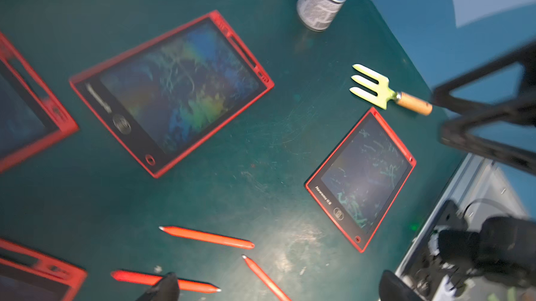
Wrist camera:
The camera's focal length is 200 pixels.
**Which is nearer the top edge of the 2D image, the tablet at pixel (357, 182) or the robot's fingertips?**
The tablet at pixel (357, 182) is closer to the top edge than the robot's fingertips.

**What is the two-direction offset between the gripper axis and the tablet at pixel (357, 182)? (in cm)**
The sideways and vertical offset from the gripper's axis to the tablet at pixel (357, 182) is 13.8 cm to the right and 10.2 cm down.

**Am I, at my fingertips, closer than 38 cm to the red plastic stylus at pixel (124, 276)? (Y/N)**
Y

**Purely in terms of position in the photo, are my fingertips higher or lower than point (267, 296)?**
The fingertips are higher in the photo.

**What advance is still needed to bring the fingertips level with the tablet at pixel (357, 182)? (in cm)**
23.7 cm from the fingertips.

